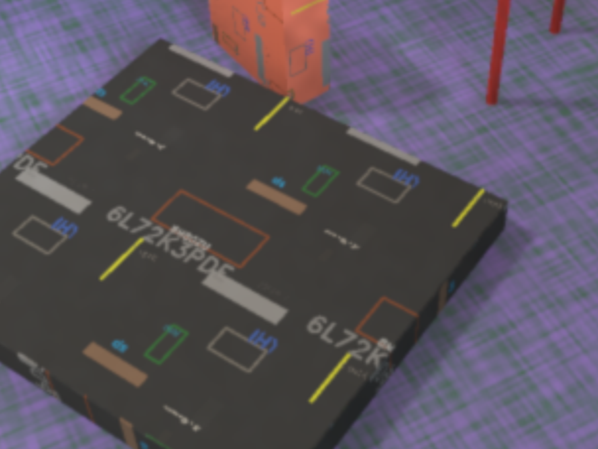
[request] Camera-to-pixel <146, 132> range, in cm? Digits only.
[reply] 58.2
[request] Along the viewing direction, how far away is the box at <205, 272>, in cm? Digits only.
[reply] 52.1
[request] Say the depth of pixel <195, 22>. [cm] Digits only.
[reply] 67.5
